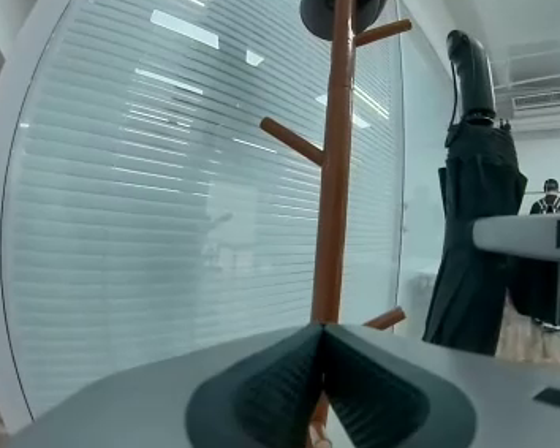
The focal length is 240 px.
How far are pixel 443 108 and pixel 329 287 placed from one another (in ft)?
5.28

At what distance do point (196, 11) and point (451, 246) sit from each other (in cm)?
57.7

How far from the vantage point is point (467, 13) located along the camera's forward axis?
1.41 metres

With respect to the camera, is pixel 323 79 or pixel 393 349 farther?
pixel 323 79

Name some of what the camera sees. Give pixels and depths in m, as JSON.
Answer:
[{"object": "stand", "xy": [331, 163], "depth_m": 0.249}, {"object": "held umbrella", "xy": [476, 179], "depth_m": 0.147}]

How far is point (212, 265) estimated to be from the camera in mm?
447

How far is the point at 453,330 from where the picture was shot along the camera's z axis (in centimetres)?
15.5

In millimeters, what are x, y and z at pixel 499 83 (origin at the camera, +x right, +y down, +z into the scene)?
(2921, -1900, 2086)

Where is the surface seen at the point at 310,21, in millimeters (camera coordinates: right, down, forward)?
(36, -296, 279)

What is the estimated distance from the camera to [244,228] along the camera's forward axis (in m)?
0.48

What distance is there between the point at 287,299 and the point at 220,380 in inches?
19.73

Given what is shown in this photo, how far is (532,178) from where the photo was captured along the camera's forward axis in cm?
204.8

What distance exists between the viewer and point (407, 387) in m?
0.06

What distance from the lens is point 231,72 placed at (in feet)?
1.42

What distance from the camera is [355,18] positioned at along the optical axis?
0.814 ft

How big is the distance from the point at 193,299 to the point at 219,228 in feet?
0.45

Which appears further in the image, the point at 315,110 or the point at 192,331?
the point at 315,110

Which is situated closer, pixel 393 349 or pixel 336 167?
pixel 393 349
